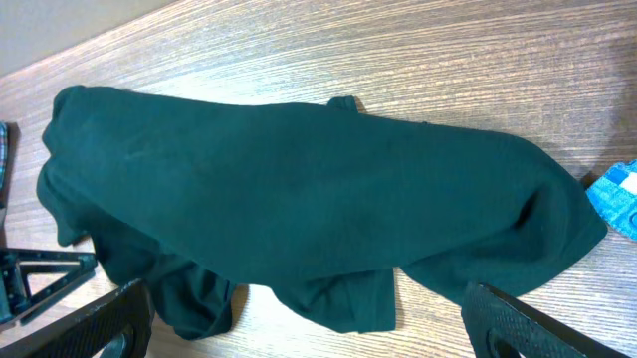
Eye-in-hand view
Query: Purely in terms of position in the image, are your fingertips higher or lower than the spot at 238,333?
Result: higher
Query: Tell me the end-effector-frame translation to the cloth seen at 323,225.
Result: 6 mm right, 68 mm down, 145 mm forward
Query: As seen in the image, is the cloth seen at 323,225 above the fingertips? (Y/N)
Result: Y
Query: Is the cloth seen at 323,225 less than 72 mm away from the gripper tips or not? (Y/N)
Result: N
